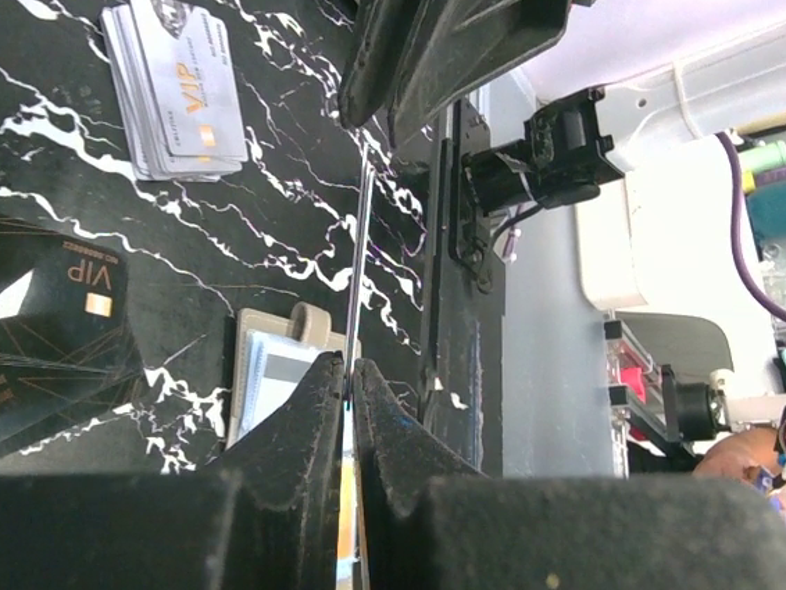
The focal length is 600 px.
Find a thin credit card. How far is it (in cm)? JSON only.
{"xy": [179, 29], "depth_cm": 31.8}
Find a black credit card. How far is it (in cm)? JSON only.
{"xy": [3, 290], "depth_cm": 22.6}
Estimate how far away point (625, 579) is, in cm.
3.0
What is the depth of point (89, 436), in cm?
25.2
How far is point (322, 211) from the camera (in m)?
0.41
